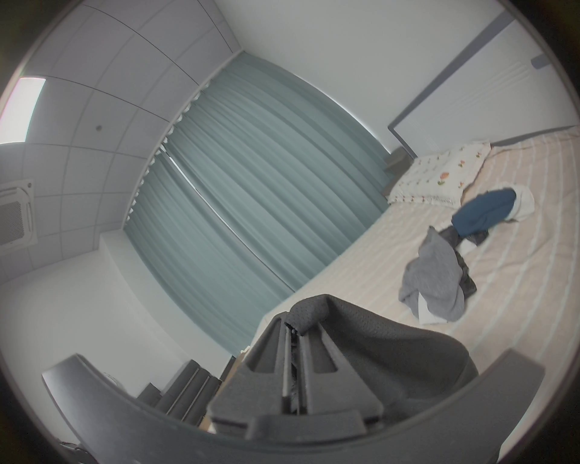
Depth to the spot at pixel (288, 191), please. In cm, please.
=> around 146.9 cm
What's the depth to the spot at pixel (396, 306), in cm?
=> around 42.5 cm
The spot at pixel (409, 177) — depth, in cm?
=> around 86.2 cm
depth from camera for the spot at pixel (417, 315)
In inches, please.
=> around 12.8 in
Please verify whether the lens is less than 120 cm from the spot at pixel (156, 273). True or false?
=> false
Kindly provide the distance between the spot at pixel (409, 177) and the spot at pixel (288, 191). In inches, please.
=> around 40.3 in
